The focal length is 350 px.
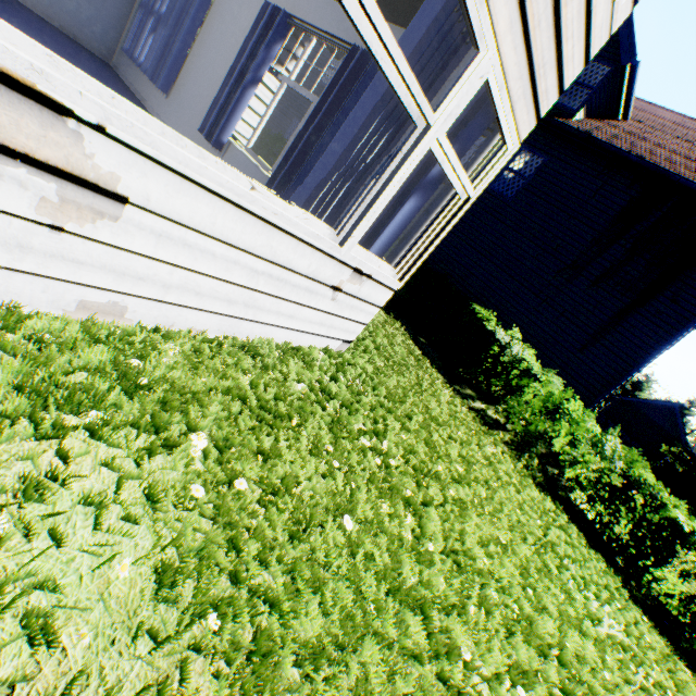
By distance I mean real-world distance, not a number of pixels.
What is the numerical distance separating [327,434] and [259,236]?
147cm

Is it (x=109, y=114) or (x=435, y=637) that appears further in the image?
(x=435, y=637)

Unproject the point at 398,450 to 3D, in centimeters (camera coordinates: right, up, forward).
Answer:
(45, -91, 308)

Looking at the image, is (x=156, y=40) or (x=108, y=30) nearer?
(x=156, y=40)

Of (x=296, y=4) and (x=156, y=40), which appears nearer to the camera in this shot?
(x=296, y=4)

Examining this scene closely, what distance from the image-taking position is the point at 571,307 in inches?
403

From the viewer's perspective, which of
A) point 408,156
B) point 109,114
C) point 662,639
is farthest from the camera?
point 662,639

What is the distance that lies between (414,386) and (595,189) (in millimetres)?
9725

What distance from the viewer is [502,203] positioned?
1160cm

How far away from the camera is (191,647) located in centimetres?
123

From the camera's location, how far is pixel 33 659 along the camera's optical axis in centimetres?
97

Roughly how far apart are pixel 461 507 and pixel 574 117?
13.1 m

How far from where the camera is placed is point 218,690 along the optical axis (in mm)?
1214

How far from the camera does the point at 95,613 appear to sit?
1.13 meters

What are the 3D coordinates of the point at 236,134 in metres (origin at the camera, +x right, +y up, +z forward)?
(-2.11, 4.05, 6.60)

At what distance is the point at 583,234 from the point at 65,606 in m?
12.7

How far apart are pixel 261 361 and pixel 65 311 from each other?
122 cm

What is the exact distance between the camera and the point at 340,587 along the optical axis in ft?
5.78

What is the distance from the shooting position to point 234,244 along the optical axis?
205 centimetres

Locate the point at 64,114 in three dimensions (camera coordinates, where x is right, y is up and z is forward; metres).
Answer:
(-1.03, 0.85, 1.26)

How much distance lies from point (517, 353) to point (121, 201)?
745 cm

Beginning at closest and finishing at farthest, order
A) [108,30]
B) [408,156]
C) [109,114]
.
[109,114], [408,156], [108,30]

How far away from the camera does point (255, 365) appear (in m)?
2.49
